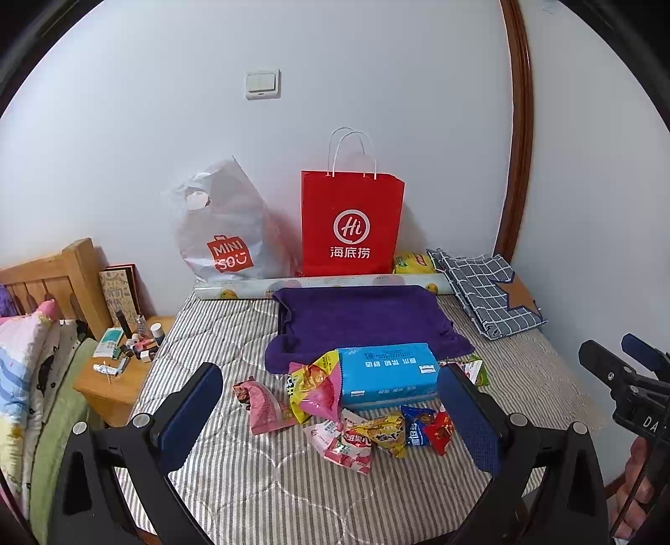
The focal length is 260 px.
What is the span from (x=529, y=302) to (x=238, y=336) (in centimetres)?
73.7

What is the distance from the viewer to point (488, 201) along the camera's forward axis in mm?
700

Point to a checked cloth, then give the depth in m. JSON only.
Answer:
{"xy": [490, 293], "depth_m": 0.592}

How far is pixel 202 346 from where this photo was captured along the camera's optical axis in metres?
0.44

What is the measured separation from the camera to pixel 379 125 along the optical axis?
0.57 metres

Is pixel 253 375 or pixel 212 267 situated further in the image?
pixel 212 267

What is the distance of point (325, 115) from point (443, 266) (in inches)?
20.21

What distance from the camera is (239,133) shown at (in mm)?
541

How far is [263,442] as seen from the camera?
29.5 centimetres

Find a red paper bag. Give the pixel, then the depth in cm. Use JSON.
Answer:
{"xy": [351, 221], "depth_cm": 57.3}

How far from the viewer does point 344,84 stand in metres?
0.50

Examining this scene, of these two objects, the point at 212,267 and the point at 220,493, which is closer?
the point at 220,493

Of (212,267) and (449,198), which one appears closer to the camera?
(212,267)

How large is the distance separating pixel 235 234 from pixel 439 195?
58.2 centimetres

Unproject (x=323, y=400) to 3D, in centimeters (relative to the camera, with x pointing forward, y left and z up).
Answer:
(31.1, 0.9, -14.0)

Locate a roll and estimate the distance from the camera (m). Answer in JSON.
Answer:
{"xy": [318, 285], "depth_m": 0.577}

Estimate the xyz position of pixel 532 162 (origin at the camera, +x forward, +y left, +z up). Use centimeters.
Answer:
(55.8, -65.5, 41.7)

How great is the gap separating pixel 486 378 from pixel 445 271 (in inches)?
13.69

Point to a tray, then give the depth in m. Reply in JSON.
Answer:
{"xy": [364, 318], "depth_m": 0.536}

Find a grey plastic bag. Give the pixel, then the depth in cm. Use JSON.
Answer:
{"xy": [221, 226], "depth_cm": 48.9}

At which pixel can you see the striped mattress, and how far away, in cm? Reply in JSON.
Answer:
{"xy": [235, 481], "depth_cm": 23.8}

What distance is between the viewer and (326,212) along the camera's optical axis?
55.8 centimetres

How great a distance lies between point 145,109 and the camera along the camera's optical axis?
0.44 metres
